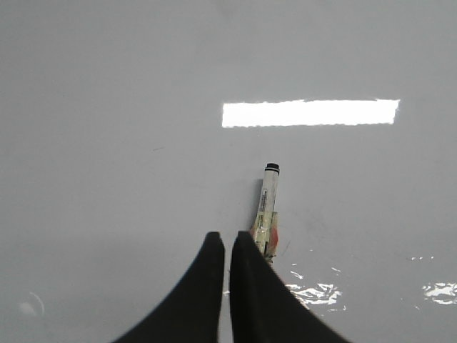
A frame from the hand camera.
axial distance tip to the marker at <264, 231> = 0.189 m
the marker at <264, 231> L/R = right
